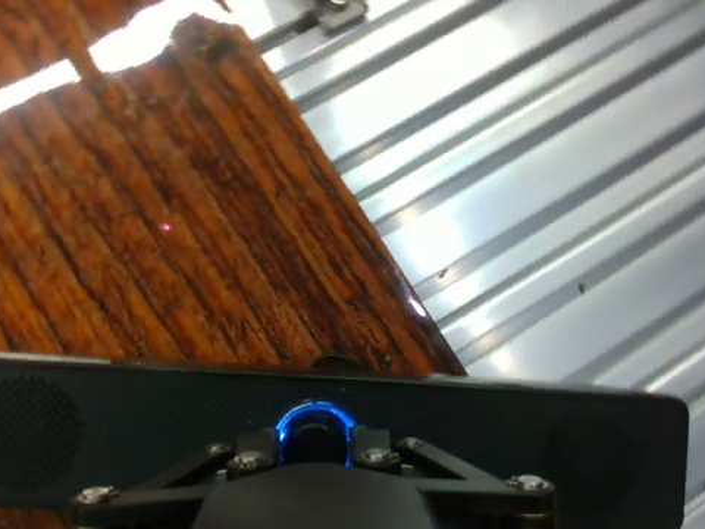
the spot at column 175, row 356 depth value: 0.33 meters
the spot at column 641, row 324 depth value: 0.36 meters
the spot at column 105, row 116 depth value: 0.34 meters
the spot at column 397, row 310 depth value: 0.35 meters
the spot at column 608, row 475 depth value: 0.28 meters
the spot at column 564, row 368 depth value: 0.35 meters
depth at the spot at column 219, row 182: 0.35 meters
